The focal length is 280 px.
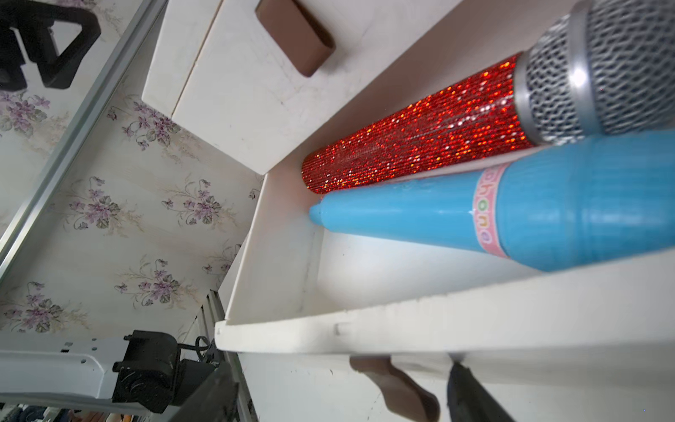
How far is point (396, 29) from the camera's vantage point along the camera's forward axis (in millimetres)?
129

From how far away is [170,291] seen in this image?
70.1 cm

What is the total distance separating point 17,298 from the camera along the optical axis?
1.867ft

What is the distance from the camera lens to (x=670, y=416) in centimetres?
12.8

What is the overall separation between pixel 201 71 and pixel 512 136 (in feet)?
0.521

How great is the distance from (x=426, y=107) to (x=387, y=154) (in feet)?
0.113

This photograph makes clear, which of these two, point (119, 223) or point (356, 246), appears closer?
point (356, 246)

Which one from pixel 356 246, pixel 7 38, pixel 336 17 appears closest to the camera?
pixel 336 17

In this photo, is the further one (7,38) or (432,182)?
(7,38)

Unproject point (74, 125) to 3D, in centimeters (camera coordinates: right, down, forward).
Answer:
(-51.9, -15.7, 56.4)

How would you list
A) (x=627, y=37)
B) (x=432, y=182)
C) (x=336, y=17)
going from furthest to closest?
(x=432, y=182)
(x=336, y=17)
(x=627, y=37)

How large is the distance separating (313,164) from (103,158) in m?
0.622

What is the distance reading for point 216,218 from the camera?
2.426ft

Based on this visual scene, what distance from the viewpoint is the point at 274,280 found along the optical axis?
0.208m

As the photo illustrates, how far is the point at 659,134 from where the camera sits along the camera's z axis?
0.089m

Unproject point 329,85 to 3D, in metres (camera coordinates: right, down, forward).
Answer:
(-0.004, -0.061, 0.151)

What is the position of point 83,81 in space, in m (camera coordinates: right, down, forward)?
(-0.515, -0.244, 0.581)

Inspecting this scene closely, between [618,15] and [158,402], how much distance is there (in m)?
0.553

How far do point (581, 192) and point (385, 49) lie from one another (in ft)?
0.315

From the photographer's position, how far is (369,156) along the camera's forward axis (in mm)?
191

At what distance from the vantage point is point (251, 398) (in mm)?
386

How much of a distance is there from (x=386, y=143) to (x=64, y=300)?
0.780 meters

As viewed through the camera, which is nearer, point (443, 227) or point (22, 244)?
point (443, 227)
